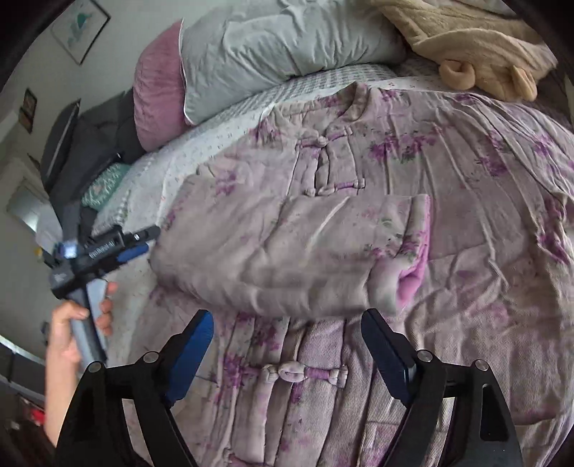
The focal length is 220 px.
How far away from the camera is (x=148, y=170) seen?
632 mm

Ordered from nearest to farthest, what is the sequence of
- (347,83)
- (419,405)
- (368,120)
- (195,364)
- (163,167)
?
(419,405) < (195,364) < (368,120) < (347,83) < (163,167)

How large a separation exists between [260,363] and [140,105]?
3.923ft

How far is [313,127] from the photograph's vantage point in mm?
345

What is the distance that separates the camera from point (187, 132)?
0.747 meters

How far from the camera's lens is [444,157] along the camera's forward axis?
181 mm

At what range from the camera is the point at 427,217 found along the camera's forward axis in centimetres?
15.9

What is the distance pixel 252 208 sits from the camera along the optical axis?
0.272 meters

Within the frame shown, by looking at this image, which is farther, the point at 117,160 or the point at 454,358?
the point at 117,160

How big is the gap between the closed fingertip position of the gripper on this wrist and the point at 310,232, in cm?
9.8

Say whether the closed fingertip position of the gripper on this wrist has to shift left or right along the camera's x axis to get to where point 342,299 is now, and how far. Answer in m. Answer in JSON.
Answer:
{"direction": "right", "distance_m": 0.037}

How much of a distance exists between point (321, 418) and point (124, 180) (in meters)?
1.437

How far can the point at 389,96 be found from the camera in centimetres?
25.8

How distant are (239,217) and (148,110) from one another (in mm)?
968

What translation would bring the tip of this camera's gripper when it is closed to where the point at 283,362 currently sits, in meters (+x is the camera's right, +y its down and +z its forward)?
(-0.005, 0.060, 0.049)

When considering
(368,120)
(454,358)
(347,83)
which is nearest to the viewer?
(454,358)

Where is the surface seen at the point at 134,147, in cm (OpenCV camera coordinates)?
(-94.4, -64.5, 100.1)

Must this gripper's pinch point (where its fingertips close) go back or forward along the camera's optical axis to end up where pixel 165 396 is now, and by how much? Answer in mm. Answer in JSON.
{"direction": "back", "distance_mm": 73}

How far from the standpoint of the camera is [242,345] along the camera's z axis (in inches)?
8.21

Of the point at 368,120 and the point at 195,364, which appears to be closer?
the point at 195,364

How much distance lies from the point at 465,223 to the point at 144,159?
54.00 inches

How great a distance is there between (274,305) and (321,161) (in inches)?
8.85

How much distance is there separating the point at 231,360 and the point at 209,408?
0.065 meters

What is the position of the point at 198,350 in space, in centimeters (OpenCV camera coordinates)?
(-4.2, 4.6, 9.0)

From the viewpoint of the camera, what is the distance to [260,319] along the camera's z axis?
0.214m

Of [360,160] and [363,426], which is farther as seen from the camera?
[360,160]

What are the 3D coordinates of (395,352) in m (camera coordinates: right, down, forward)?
(0.042, 0.039, 0.073)
